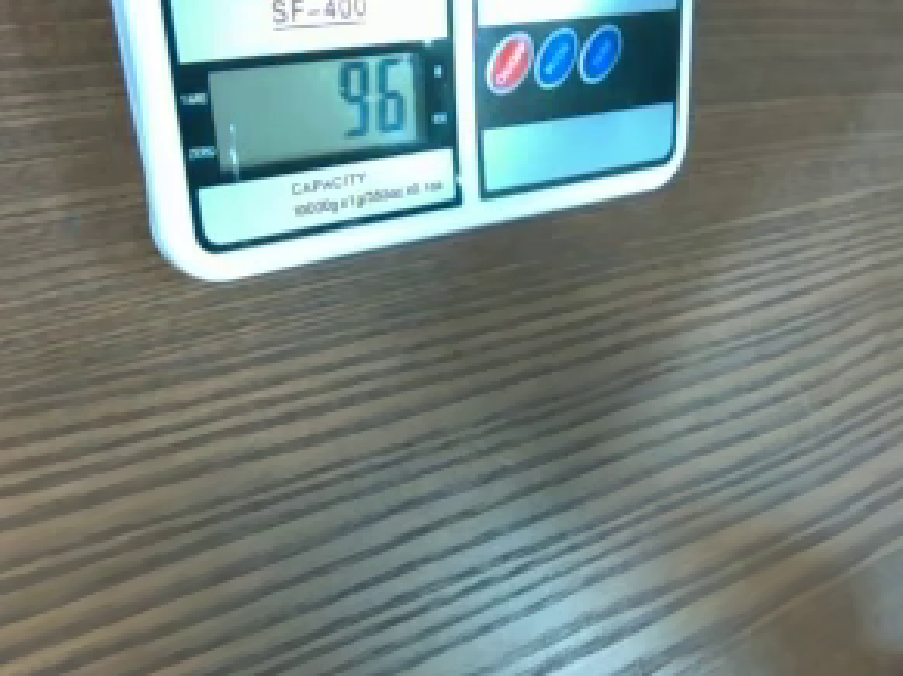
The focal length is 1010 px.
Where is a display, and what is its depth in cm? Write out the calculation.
Position in the image: (311, 110)
Edges: (312, 63), (322, 156)
Size in pixels = sqrt((322 - 312)^2 + (156 - 63)^2) = 94 px
Real size ≈ 1.9 cm
Distance from the camera = focal length * real size / size in pixels = 1010 * 1.9 / 94 = 20.4 cm
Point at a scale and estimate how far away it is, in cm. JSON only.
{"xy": [408, 29], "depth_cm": 22.0}
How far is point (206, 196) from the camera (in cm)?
20.5
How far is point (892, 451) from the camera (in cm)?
39.2
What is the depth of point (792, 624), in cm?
37.7
